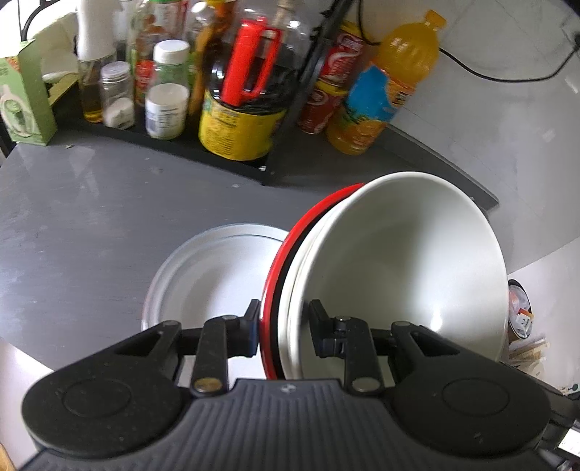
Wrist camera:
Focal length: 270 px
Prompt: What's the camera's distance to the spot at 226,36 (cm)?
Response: 23.4 cm

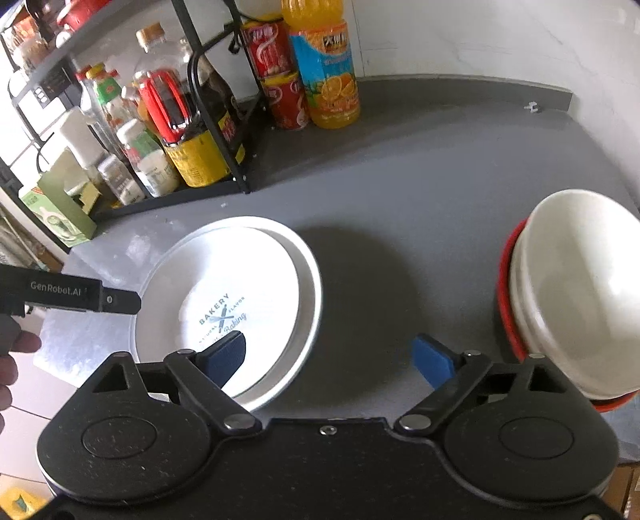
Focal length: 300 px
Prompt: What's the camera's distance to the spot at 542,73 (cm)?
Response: 35.9 cm

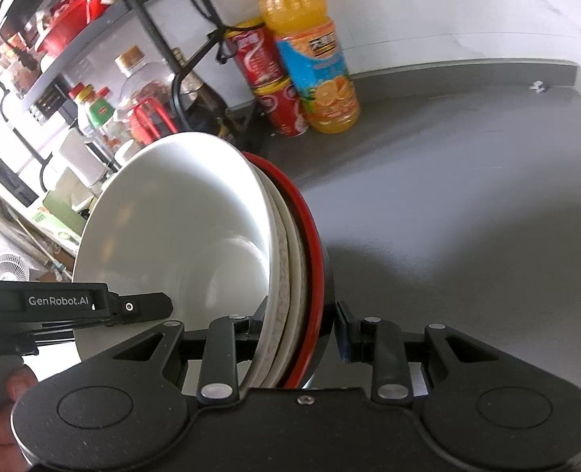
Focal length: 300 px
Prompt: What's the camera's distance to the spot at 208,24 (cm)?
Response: 36.5 cm

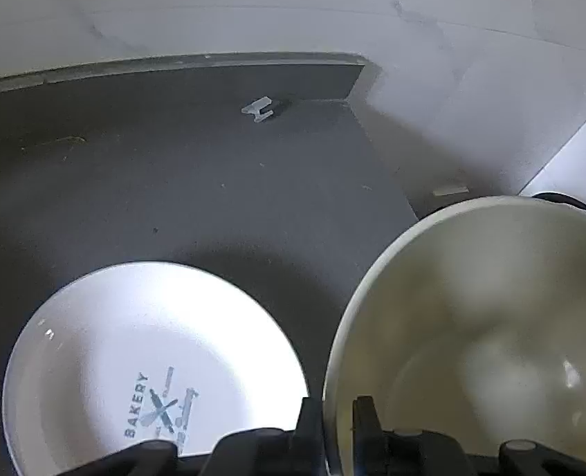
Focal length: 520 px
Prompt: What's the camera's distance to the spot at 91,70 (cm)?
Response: 37.5 cm

